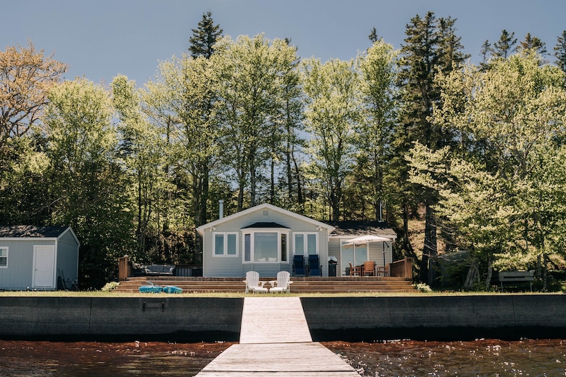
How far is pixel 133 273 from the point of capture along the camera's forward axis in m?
28.7

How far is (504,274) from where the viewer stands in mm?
29433

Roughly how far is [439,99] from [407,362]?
95.6ft

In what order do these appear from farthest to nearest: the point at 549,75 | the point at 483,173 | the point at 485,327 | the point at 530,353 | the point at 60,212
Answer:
the point at 549,75
the point at 60,212
the point at 483,173
the point at 485,327
the point at 530,353

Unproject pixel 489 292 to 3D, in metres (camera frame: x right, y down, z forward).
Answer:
(10.24, 5.17, 25.58)

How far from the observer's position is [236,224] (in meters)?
28.5

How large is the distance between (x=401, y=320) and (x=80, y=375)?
10.5 metres

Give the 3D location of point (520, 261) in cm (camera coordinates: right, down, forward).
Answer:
(1157, 356, 2525)

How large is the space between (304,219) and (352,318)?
39.3 ft

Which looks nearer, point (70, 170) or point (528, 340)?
point (528, 340)

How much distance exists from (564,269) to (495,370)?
25007 millimetres

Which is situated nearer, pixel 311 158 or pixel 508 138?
pixel 508 138

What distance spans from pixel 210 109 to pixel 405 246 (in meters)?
18.3

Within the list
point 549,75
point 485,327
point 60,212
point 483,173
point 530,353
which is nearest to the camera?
point 530,353

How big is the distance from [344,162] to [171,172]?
14162 mm

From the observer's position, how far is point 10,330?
57.2 feet

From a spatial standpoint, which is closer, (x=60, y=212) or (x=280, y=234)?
(x=280, y=234)

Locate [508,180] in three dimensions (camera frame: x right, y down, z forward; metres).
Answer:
(11.61, -0.37, 26.92)

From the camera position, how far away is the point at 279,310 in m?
16.6

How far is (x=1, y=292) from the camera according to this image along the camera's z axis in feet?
83.0

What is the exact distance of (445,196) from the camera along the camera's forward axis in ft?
90.2

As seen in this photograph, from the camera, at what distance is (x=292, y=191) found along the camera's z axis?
44811mm

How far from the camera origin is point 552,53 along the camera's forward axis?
2080 inches
